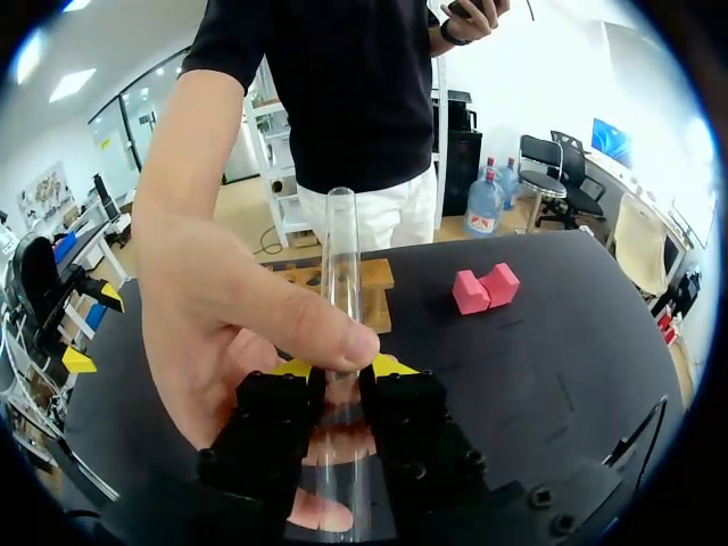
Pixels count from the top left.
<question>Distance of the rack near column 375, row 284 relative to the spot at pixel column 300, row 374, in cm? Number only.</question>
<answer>14.6</answer>
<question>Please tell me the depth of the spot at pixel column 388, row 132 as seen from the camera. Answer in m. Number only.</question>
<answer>0.401</answer>
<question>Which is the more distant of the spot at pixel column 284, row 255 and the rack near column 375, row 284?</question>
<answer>spot at pixel column 284, row 255</answer>
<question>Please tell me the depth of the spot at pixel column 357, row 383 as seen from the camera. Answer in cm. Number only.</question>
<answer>9.2</answer>
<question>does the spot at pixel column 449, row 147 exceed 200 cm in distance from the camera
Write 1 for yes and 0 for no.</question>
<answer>0</answer>
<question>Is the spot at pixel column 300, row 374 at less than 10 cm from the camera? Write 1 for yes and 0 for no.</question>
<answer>1</answer>
